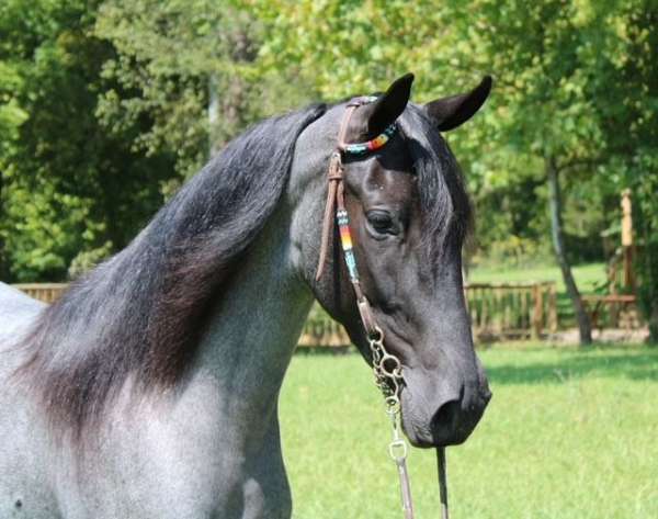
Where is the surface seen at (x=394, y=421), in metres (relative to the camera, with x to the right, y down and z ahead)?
(0.17, 0.43, 3.44)

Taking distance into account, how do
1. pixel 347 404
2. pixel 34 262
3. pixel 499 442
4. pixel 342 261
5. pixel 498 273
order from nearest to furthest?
pixel 342 261 < pixel 499 442 < pixel 347 404 < pixel 34 262 < pixel 498 273

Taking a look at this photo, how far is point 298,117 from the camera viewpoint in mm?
3604

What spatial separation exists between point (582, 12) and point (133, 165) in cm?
1929

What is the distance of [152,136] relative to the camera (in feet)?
103

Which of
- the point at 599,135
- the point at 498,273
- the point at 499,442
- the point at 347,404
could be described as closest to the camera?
the point at 499,442

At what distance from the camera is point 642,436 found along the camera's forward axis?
1120 centimetres

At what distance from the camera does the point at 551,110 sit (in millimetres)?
17297

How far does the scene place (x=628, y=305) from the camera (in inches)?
1102

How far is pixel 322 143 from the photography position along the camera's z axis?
3.52 meters

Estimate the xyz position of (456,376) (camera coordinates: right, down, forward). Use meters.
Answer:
(0.31, 0.29, 3.21)

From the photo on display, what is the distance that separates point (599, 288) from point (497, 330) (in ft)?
8.03

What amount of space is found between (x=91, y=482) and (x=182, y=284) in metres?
0.59

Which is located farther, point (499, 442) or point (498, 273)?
point (498, 273)

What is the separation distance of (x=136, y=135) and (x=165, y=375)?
30213 millimetres

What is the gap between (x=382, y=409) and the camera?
1427 centimetres

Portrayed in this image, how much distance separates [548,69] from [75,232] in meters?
19.4

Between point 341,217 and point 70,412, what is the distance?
0.95m

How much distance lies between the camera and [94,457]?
11.6 feet

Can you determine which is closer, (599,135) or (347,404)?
(347,404)

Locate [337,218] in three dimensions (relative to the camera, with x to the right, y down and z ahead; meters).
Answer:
(0.02, -0.11, 3.41)

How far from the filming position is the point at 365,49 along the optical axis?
20.2 meters

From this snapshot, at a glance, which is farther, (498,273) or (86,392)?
(498,273)
